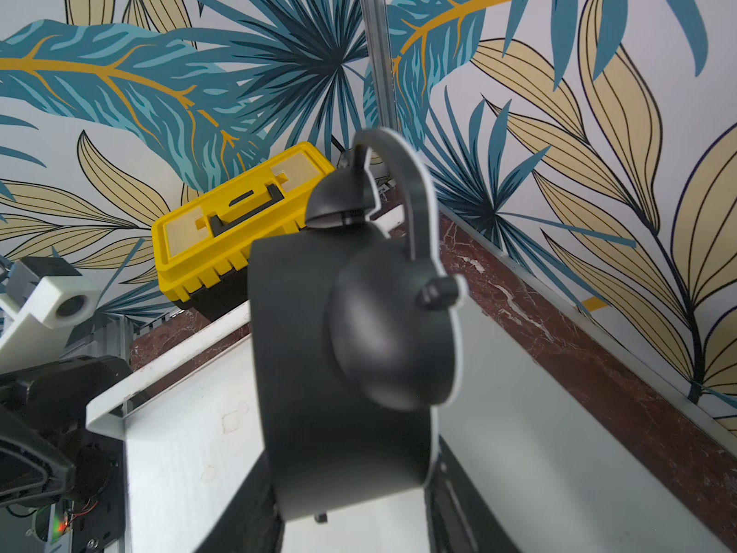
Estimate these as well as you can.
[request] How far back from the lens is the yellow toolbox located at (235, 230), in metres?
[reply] ~0.495 metres
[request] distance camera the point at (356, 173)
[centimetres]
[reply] ~9.0 centimetres
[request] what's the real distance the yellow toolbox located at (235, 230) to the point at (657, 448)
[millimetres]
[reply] ~635 millimetres
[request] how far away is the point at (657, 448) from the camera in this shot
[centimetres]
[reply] ~39.9 centimetres
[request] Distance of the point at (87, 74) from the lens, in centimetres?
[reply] ~42.2 centimetres
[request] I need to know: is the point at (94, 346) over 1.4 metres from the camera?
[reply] no
